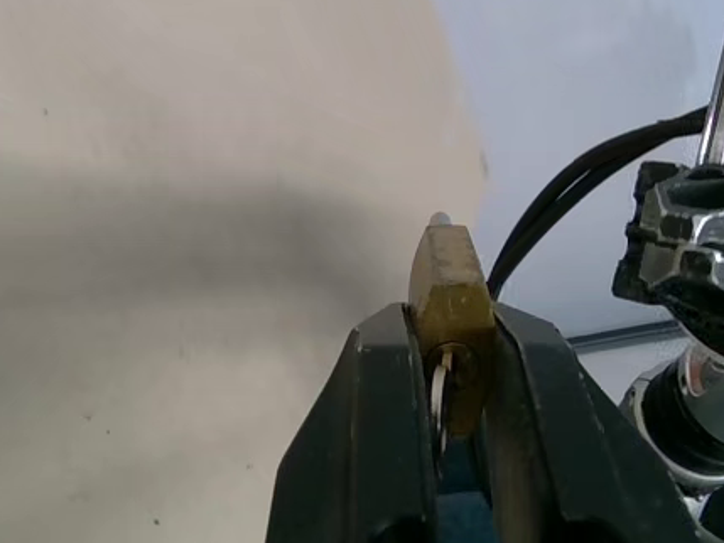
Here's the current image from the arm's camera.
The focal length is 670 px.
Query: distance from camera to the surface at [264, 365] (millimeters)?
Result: 227
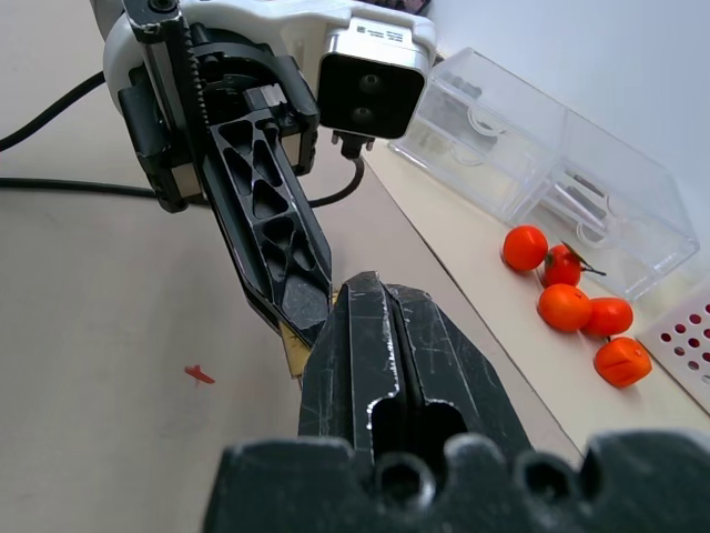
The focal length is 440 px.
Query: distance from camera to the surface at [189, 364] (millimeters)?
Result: 219
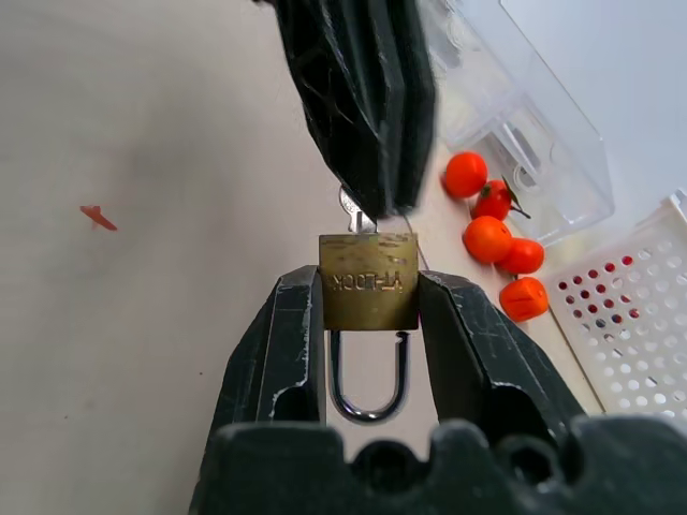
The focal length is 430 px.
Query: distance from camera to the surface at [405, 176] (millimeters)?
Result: 96
